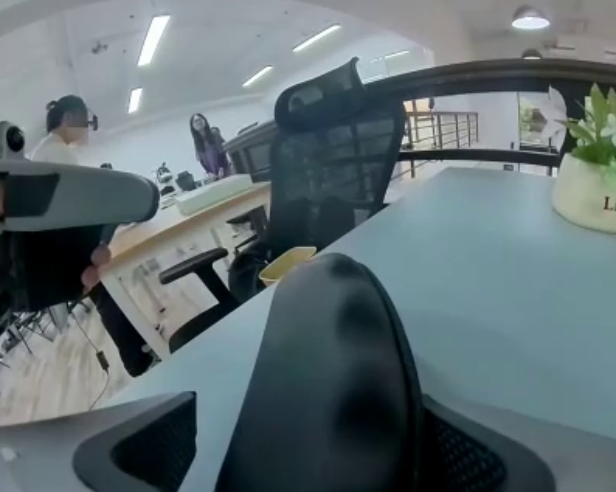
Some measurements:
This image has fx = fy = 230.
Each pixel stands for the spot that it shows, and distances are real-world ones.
### Pixel (221,391) and pixel (171,398): distance?
7.9 cm

### Tell me the distance from the camera to pixel (377,176).
59.3 cm

### Is the gap between the camera and pixel (109,145) smaller than 290 cm?
no

### Which object lies further away from the lens, pixel (221,391) or pixel (396,138)?
pixel (396,138)

### Find the distance between pixel (421,174) and the camera.
310.9 cm

